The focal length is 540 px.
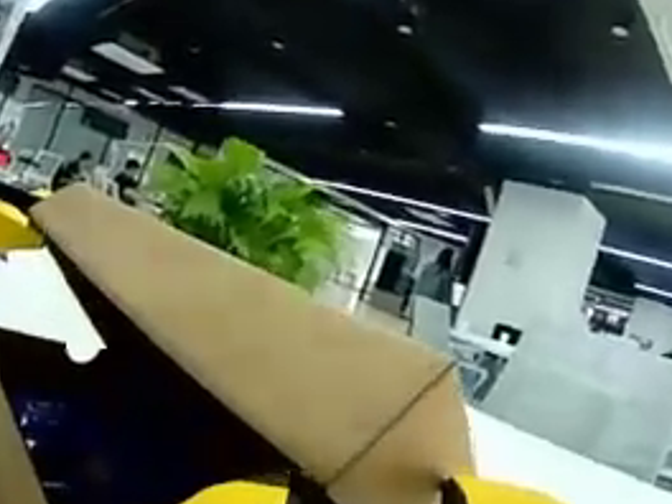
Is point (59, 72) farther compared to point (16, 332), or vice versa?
point (59, 72)

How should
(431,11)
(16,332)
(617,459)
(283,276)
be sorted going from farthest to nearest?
(431,11) > (617,459) > (283,276) > (16,332)

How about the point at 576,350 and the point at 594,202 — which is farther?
the point at 594,202

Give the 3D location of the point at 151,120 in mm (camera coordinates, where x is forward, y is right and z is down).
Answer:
(5530, -2037, -1429)

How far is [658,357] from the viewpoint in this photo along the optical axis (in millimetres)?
1035

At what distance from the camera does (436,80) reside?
161.39 inches

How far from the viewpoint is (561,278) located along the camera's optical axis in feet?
18.073

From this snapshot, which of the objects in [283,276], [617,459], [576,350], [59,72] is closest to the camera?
[283,276]

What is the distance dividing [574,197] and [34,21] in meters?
6.318

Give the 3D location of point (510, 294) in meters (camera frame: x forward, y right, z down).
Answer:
(5.584, 1.885, 0.463)

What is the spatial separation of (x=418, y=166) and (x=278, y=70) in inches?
69.23

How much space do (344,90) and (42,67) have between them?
3258mm

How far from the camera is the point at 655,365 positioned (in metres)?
1.031

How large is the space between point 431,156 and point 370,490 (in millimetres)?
5512

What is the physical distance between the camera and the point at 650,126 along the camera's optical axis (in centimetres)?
326.5

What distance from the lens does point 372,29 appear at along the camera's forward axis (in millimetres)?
3685

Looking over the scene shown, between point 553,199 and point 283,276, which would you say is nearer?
point 283,276

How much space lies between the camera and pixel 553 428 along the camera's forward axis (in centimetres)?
112.4

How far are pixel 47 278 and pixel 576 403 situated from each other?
113.4 cm

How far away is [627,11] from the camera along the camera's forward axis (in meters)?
2.303

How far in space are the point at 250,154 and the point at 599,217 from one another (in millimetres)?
5563

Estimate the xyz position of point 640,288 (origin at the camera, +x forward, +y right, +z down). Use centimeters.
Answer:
(513.5, 328.6, 42.2)

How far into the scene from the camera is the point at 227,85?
549.6 centimetres
